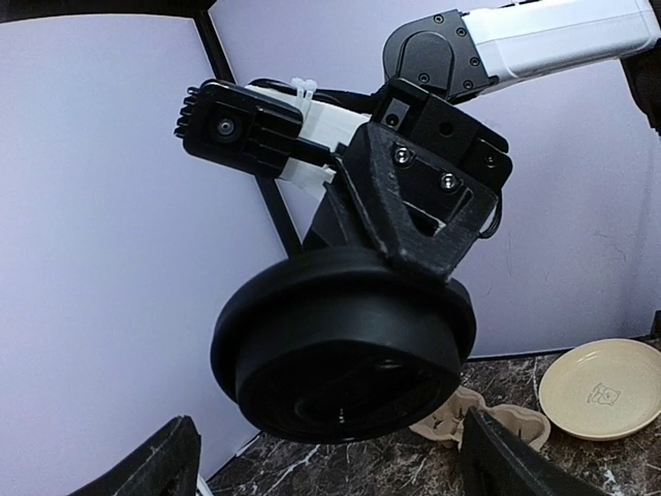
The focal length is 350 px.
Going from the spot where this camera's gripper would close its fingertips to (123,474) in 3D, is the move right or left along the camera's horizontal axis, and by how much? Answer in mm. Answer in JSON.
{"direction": "left", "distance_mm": 46}

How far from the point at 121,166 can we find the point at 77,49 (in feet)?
0.894

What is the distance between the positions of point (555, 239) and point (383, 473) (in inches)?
18.05

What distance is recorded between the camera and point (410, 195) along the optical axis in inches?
5.30

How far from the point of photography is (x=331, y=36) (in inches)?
23.95

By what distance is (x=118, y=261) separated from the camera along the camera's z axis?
53.3 cm

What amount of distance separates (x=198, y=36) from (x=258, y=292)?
90.4cm

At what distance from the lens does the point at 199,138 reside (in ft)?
0.480

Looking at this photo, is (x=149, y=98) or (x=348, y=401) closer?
(x=348, y=401)

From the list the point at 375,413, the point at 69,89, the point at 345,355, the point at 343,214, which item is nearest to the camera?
the point at 345,355

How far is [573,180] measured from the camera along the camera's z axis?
45.9 cm

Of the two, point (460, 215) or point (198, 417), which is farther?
point (198, 417)

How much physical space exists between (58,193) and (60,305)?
182 mm

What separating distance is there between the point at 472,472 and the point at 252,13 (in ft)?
2.872

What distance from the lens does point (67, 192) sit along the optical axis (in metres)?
0.480

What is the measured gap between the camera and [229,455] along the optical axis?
0.596 meters

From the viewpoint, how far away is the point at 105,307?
0.500 meters

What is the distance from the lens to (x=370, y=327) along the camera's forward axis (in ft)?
0.270

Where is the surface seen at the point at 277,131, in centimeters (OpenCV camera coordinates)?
(-2.0, -5.3, 15.3)

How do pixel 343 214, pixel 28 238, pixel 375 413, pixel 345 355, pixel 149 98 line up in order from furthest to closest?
1. pixel 149 98
2. pixel 28 238
3. pixel 343 214
4. pixel 375 413
5. pixel 345 355

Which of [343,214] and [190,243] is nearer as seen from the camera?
[343,214]

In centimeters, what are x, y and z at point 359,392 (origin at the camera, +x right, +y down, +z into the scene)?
(1.1, 4.3, 10.0)

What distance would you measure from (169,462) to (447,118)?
0.167 metres

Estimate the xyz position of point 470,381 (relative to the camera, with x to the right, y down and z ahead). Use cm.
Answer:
(25.3, 22.5, 54.0)

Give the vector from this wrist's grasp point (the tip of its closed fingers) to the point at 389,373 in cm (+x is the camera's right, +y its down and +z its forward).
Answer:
(1.7, -1.9, 0.3)

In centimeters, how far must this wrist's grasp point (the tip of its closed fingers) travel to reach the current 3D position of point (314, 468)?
48.8

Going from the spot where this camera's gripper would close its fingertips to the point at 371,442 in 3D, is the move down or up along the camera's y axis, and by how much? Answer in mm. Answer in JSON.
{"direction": "down", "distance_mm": 250}
